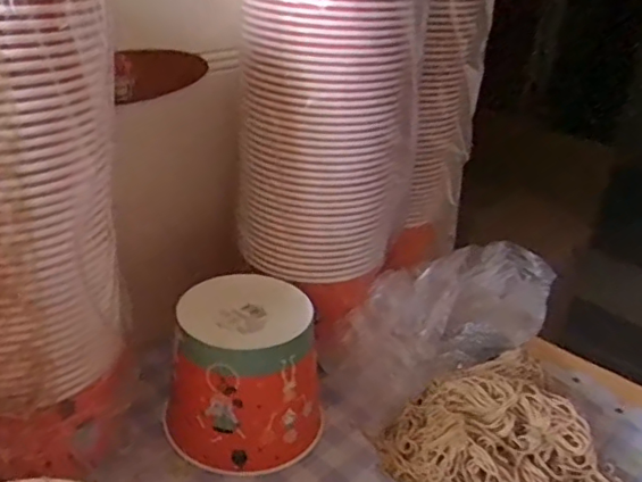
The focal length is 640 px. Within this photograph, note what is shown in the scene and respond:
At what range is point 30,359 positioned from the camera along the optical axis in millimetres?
463

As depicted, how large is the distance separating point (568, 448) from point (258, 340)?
0.311 m

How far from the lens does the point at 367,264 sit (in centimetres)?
71.2

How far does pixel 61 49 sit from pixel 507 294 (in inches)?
24.12

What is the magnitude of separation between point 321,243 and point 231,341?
0.154 metres

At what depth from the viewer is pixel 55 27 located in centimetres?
37.8

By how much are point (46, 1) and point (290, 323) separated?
1.145 feet

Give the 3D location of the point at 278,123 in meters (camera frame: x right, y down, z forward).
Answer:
(-0.041, -0.114, 0.622)

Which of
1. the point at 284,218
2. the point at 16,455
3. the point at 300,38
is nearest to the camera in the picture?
the point at 16,455

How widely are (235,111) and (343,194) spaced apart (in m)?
0.166

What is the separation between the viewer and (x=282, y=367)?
0.584m

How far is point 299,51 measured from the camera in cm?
58.6

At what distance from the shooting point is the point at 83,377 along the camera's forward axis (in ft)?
1.639

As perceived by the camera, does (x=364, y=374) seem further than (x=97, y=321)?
Yes

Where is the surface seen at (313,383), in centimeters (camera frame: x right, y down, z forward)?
(-0.8, 14.3, 64.5)

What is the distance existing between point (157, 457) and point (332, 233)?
283 millimetres

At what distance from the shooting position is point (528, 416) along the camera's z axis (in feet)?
2.054

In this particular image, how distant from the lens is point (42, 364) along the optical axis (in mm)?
468

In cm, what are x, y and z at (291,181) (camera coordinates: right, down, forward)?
(-3.0, -6.0, 64.8)

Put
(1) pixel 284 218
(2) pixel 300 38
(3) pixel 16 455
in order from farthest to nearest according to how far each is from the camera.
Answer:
(1) pixel 284 218, (2) pixel 300 38, (3) pixel 16 455

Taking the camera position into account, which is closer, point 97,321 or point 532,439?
point 97,321

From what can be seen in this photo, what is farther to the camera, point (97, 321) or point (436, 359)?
point (436, 359)

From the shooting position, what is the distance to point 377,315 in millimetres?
698
